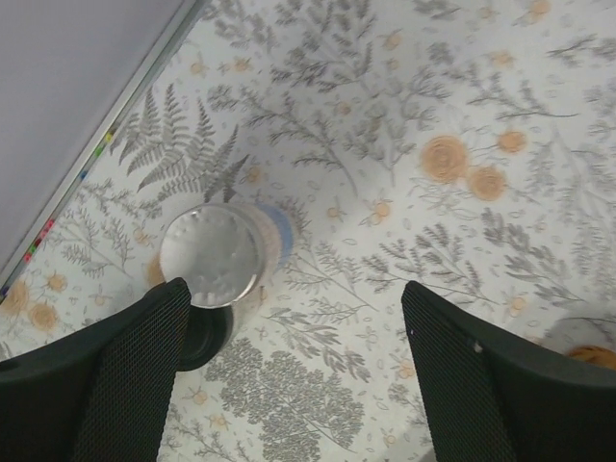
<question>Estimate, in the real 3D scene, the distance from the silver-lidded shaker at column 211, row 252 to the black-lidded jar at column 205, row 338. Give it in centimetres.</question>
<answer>7.7 cm</answer>
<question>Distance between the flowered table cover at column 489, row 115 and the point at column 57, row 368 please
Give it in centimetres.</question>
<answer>35.3 cm</answer>
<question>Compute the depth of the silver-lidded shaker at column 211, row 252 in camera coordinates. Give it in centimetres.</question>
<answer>22.0 cm</answer>
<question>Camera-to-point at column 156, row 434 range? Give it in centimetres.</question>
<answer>11.3 cm</answer>
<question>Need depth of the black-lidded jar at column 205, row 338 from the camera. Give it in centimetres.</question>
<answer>26.8 cm</answer>
